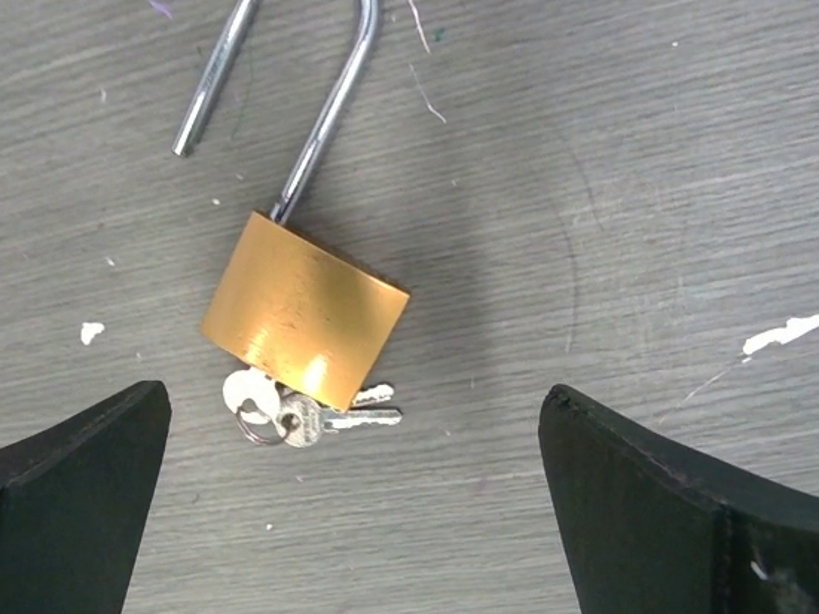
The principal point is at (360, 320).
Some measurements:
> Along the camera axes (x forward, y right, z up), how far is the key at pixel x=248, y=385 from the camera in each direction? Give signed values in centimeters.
(21.8, -3.8, -2.2)
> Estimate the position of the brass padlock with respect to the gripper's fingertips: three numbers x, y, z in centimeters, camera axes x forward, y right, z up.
(5.2, -1.4, 2.0)
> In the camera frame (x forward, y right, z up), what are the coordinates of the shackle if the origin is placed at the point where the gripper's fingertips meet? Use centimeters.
(5.4, -0.7, 8.2)
